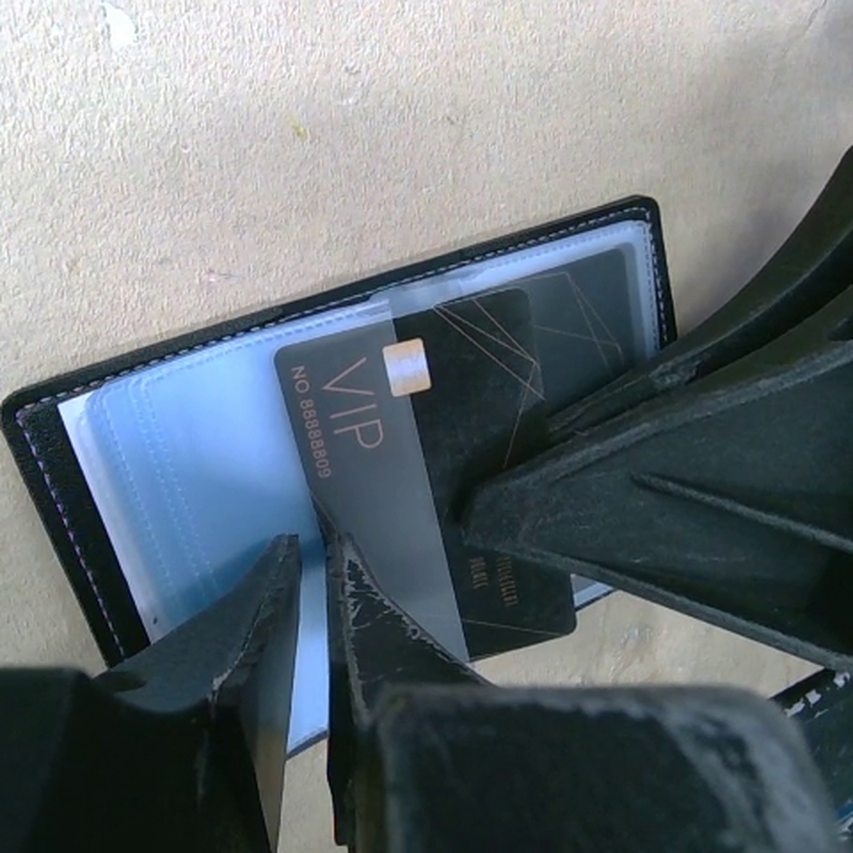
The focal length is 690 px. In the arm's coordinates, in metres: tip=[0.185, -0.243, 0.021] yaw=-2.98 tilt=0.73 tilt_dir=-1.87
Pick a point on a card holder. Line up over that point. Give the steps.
Card holder: at (173, 436)
Spot straight below the gripper: (296, 533)
Offset right in the picture ≈ -0.027 m
Offset up in the picture ≈ 0.026 m
Picture right, in the arm's axes = (cos(yaw), sin(yaw)) = (cos(-2.98), sin(-2.98)) = (-0.987, -0.161)
Picture up, in the arm's axes = (-sin(yaw), cos(yaw)) = (0.161, -0.987)
Move = offset right × picture right + offset up × picture up = -0.027 × (-0.987, -0.161) + 0.026 × (0.161, -0.987) = (0.031, -0.021) m
Target = tip + move = (0.185, -0.243) + (0.031, -0.021) = (0.216, -0.264) m
Distance to move = √(0.031² + (-0.021)²) = 0.037 m
Lined up before moving (within 0.02 m)? 0.037 ≥ 0.02, so no
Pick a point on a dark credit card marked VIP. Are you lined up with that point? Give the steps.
Dark credit card marked VIP: at (368, 429)
Spot straight below the gripper: (296, 533)
Offset right in the picture ≈ 0.013 m
Offset up in the picture ≈ 0.025 m
Picture right, in the arm's axes = (cos(yaw), sin(yaw)) = (cos(-2.98), sin(-2.98)) = (-0.987, -0.161)
Picture up, in the arm's axes = (-sin(yaw), cos(yaw)) = (0.161, -0.987)
Move = offset right × picture right + offset up × picture up = 0.013 × (-0.987, -0.161) + 0.025 × (0.161, -0.987) = (-0.009, -0.027) m
Target = tip + move = (0.185, -0.243) + (-0.009, -0.027) = (0.176, -0.270) m
Distance to move = √((-0.009)² + (-0.027)²) = 0.028 m
Lined up (within 0.02 m)? 0.028 ≥ 0.02, so no
